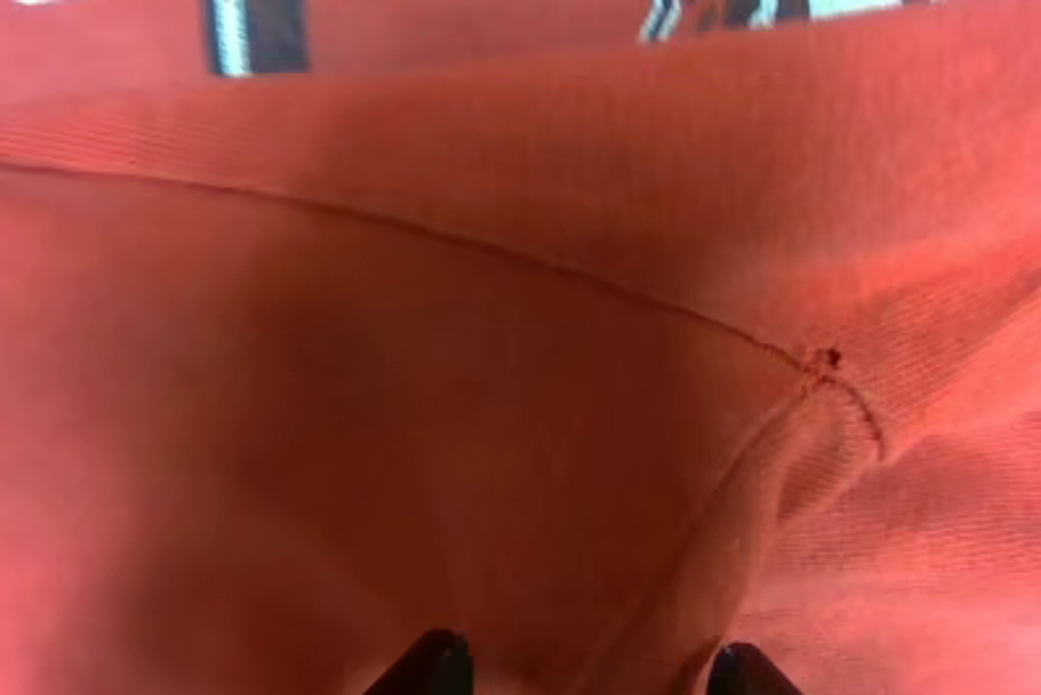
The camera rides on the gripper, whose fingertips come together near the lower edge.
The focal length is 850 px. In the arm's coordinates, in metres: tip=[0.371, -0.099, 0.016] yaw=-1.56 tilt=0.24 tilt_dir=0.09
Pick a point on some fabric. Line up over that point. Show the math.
Fabric: at (849, 339)
Going straight down, the gripper lands at: (591, 618)
Error right in the picture ≈ 0.030 m
Error up in the picture ≈ 0.036 m
Picture right, in the arm's axes = (cos(yaw), sin(yaw)) = (cos(-1.56), sin(-1.56)) = (0.011, -1.000)
Picture up, in the arm's axes = (-sin(yaw), cos(yaw)) = (1.000, 0.011)
Move = error right · picture right + error up · picture up = 0.030 · (0.011, -1.000) + 0.036 · (1.000, 0.011) = (0.036, -0.030) m
Goal = tip + move = (0.371, -0.099) + (0.036, -0.030) = (0.407, -0.129) m
Length of the move = √(0.036² + (-0.030)²) = 0.047 m
Lined up already (within 0.02 m)? 0.047 ≥ 0.02, so no
